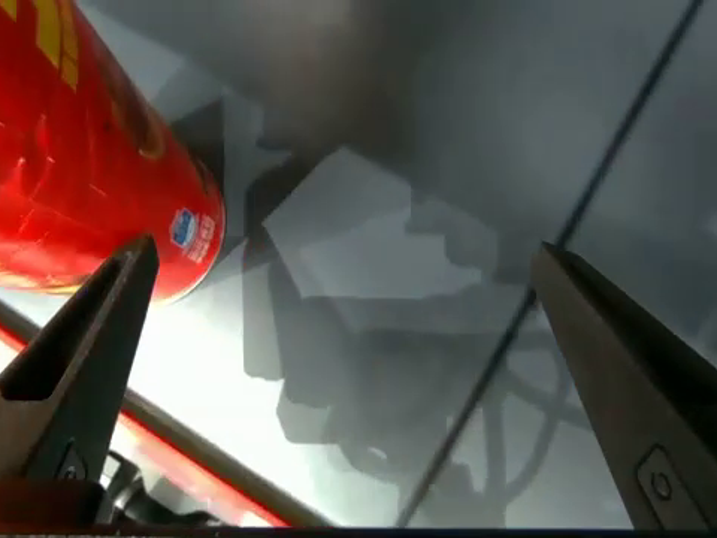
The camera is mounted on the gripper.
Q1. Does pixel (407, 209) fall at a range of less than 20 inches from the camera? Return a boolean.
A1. true

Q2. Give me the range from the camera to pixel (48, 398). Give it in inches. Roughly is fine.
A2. 3 inches

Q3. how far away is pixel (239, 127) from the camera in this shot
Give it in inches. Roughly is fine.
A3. 8 inches

